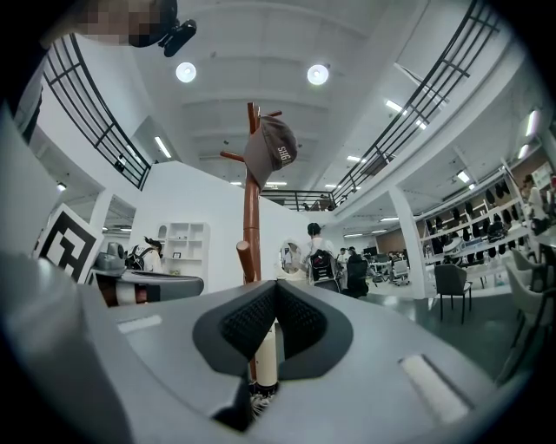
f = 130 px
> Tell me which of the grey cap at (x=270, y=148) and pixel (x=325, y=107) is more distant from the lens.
As for the grey cap at (x=270, y=148) and pixel (x=325, y=107), the farther away is pixel (x=325, y=107).
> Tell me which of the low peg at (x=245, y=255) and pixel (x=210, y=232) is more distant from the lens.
As for the low peg at (x=245, y=255) and pixel (x=210, y=232), the farther away is pixel (x=210, y=232).
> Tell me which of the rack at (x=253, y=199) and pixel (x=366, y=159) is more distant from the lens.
As for the rack at (x=253, y=199) and pixel (x=366, y=159), the farther away is pixel (x=366, y=159).
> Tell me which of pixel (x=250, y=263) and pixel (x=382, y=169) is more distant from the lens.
As for pixel (x=250, y=263) and pixel (x=382, y=169), the farther away is pixel (x=382, y=169).
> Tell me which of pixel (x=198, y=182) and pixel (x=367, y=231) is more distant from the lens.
As for pixel (x=198, y=182) and pixel (x=367, y=231), the farther away is pixel (x=367, y=231).
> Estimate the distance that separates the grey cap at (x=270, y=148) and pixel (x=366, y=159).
Measured in 3D, the distance from the grey cap at (x=270, y=148) to pixel (x=366, y=159) is 13.6 ft.
